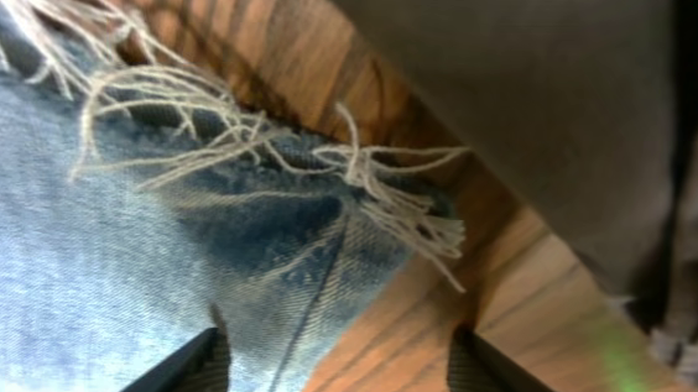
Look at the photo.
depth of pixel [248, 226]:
72mm
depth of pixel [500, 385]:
67mm
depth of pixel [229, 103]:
56mm
